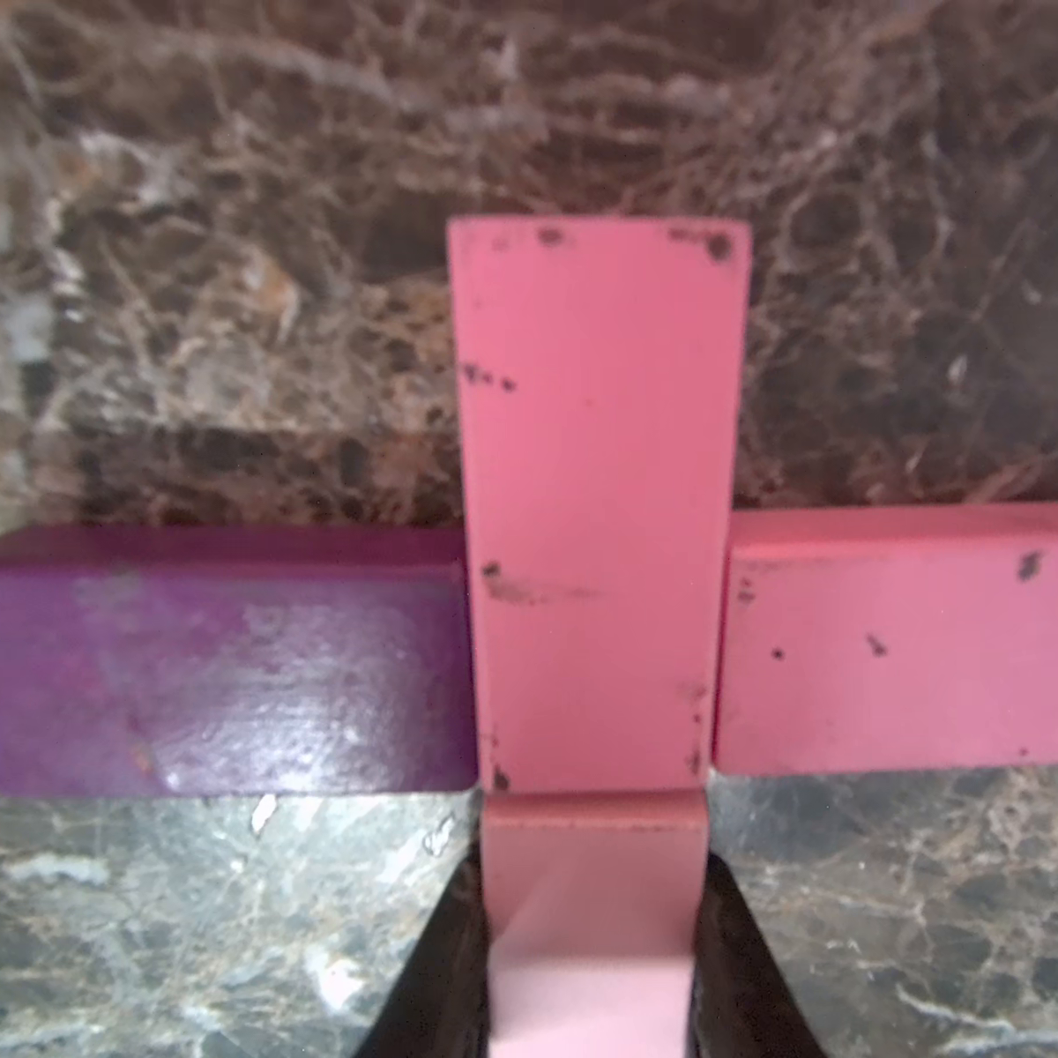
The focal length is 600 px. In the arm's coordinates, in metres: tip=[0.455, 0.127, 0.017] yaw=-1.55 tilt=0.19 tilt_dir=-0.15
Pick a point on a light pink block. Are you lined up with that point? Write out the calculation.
Light pink block: pixel (591, 953)
Where the gripper would land: (586, 882)
Gap right in the image ~ 0.001 m
Gap up in the image ~ 0.001 m
Image right, in the arm's axes = (cos(yaw), sin(yaw)) = (cos(-1.55), sin(-1.55)) = (0.021, -1.000)
Image up, in the arm's axes = (-sin(yaw), cos(yaw)) = (1.000, 0.021)
Move = gap right * image right + gap up * image up = 0.001 * (0.021, -1.000) + 0.001 * (1.000, 0.021) = (0.001, -0.001) m
Target = tip + move = (0.455, 0.127) + (0.001, -0.001) = (0.456, 0.126) m
Length of the move = sqrt(0.001**2 + (-0.001)**2) = 0.001 m
Lined up (within 0.02 m)? 0.001 < 0.02, so yes
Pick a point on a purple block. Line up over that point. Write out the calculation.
Purple block: pixel (203, 659)
Where the gripper would land: (586, 882)
Gap right in the image ~ -0.044 m
Gap up in the image ~ 0.043 m
Image right, in the arm's axes = (cos(yaw), sin(yaw)) = (cos(-1.55), sin(-1.55)) = (0.021, -1.000)
Image up, in the arm's axes = (-sin(yaw), cos(yaw)) = (1.000, 0.021)
Move = gap right * image right + gap up * image up = -0.044 * (0.021, -1.000) + 0.043 * (1.000, 0.021) = (0.042, 0.045) m
Target = tip + move = (0.455, 0.127) + (0.042, 0.045) = (0.497, 0.172) m
Length of the move = sqrt(0.042**2 + 0.045**2) = 0.062 m
Already lined up (within 0.02 m)? 0.062 >= 0.02, so no
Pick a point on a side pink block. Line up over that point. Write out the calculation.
Side pink block: pixel (972, 642)
Where the gripper would land: (586, 882)
Gap right in the image ~ 0.046 m
Gap up in the image ~ 0.045 m
Image right, in the arm's axes = (cos(yaw), sin(yaw)) = (cos(-1.55), sin(-1.55)) = (0.021, -1.000)
Image up, in the arm's axes = (-sin(yaw), cos(yaw)) = (1.000, 0.021)
Move = gap right * image right + gap up * image up = 0.046 * (0.021, -1.000) + 0.045 * (1.000, 0.021) = (0.046, -0.045) m
Target = tip + move = (0.455, 0.127) + (0.046, -0.045) = (0.501, 0.082) m
Length of the move = sqrt(0.046**2 + (-0.045)**2) = 0.064 m
Already lined up (within 0.02 m)? 0.064 >= 0.02, so no
